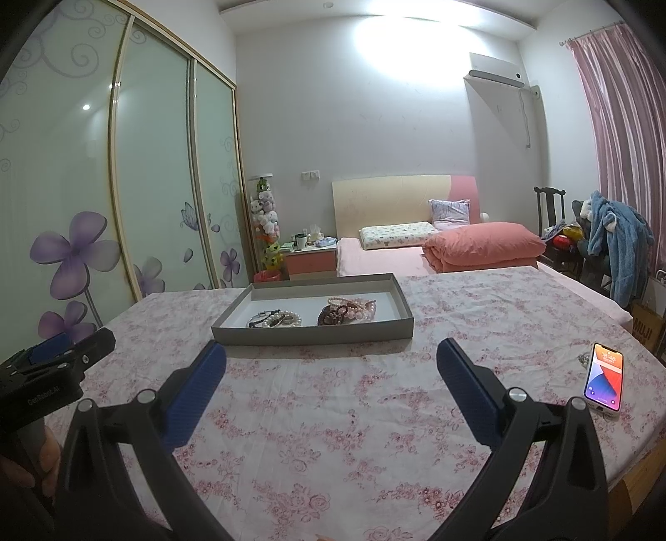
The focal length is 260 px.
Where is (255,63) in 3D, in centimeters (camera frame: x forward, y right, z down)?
(197.6, -82.0, -222.7)

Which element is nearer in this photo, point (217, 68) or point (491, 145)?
point (217, 68)

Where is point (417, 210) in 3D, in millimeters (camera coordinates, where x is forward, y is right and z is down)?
(2321, 826, -589)

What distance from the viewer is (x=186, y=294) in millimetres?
651

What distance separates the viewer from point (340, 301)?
0.488 metres

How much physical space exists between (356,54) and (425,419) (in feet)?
9.643

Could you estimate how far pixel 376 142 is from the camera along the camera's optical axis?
222.3 centimetres

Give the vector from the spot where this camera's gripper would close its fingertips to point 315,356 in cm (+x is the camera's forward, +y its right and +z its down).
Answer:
(22.3, -2.5, 8.6)

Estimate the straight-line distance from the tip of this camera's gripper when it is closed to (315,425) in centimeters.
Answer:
16.4

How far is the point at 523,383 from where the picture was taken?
8.80 inches

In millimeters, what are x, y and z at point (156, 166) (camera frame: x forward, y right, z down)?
(1123, -1008, -605)

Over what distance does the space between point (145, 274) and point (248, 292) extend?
2.976ft

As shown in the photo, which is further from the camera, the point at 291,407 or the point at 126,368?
the point at 126,368

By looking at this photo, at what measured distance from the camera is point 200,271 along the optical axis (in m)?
1.616

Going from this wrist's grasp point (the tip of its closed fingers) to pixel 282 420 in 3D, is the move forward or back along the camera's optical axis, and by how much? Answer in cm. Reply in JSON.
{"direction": "forward", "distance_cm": 11.2}

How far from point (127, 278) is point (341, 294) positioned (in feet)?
3.285

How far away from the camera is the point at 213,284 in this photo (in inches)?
69.56

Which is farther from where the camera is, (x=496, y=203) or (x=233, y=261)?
(x=496, y=203)

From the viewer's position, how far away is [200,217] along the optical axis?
161.4cm

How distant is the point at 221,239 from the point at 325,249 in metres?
0.881

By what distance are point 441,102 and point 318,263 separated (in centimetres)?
210.0

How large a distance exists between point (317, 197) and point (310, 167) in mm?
314

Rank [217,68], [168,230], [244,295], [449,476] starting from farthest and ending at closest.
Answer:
1. [217,68]
2. [168,230]
3. [244,295]
4. [449,476]

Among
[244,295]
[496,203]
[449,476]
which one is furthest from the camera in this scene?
[496,203]

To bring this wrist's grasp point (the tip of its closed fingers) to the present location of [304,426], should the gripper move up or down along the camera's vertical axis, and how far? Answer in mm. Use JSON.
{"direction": "down", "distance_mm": 126}

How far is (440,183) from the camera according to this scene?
2241 millimetres

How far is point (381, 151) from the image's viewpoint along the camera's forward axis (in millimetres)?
2248
